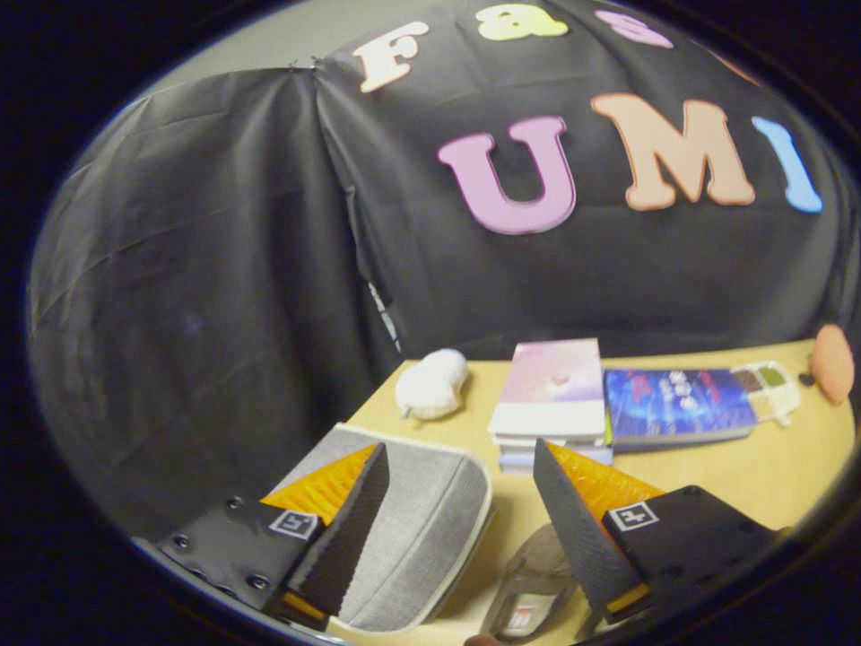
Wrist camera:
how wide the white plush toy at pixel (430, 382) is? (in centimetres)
15.6 cm
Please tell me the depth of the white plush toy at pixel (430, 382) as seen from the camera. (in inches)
22.5 in
